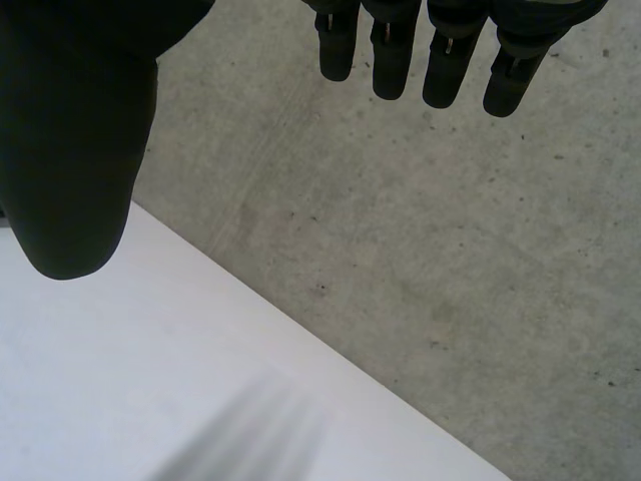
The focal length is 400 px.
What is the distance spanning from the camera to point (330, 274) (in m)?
0.67

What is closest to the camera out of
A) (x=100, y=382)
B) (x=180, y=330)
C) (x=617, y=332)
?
(x=100, y=382)

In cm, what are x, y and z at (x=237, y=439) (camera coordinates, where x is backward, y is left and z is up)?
(-36.1, 7.3, -18.6)

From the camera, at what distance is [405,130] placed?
2.052 ft

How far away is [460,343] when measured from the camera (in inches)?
24.45

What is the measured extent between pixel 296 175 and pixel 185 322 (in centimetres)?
31.0

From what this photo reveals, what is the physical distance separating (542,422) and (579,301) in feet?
0.64

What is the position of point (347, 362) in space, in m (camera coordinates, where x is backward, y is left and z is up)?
(-0.654, -0.050, -0.207)

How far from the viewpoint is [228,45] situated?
695 millimetres

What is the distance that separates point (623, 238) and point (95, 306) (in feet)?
2.26

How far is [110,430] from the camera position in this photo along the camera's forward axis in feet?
0.98

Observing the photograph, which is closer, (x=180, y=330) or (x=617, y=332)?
(x=180, y=330)

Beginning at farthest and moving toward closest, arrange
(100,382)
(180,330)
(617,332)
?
(617,332) > (180,330) > (100,382)

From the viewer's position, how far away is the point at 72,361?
0.34 metres

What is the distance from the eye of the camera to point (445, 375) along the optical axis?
0.63 m

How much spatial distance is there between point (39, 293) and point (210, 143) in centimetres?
40.7

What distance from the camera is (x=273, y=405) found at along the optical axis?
0.44 metres

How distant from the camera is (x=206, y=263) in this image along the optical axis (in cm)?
69.1

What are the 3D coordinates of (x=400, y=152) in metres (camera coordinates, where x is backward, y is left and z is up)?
(-0.629, -0.132, 0.135)

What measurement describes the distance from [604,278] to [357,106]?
1.476 feet

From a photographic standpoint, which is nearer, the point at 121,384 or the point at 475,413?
the point at 121,384

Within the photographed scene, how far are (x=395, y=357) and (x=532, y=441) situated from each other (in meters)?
0.24

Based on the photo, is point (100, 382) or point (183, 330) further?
point (183, 330)
